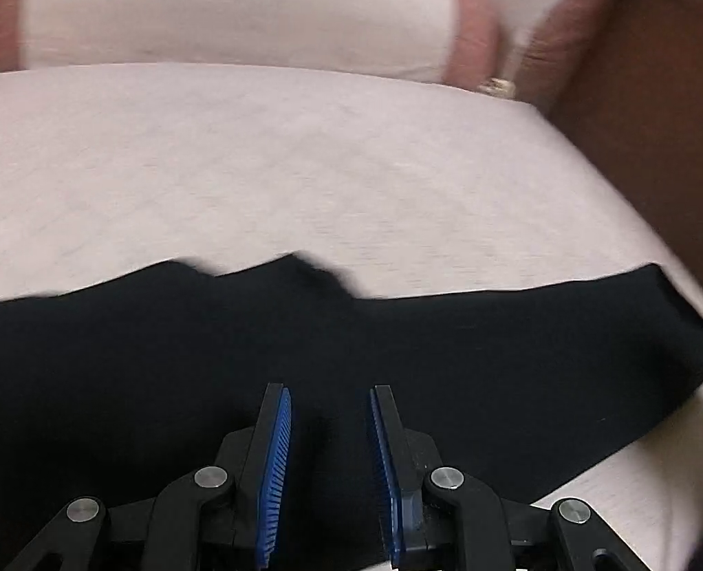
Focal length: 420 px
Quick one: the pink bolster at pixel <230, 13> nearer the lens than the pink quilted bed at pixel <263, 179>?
No
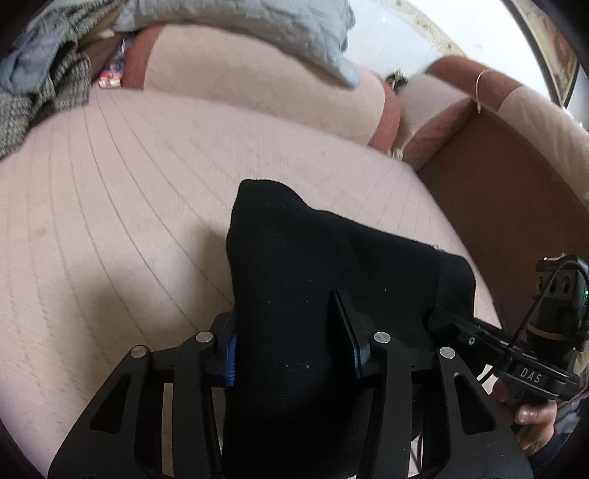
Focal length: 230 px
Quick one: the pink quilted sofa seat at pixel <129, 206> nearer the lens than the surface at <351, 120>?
Yes
